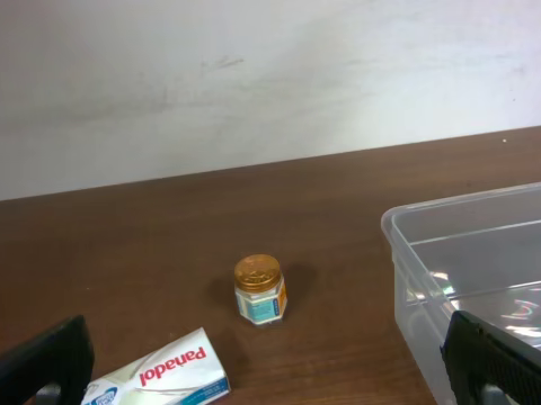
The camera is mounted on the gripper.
The distance from the fingertips to the jar is 217 mm.
The approach-axis offset between the TCP and the box at (176, 376) is 108 mm.
The end effector points straight at the box at (176, 376) after shifting 66 mm to the left and 152 mm down.
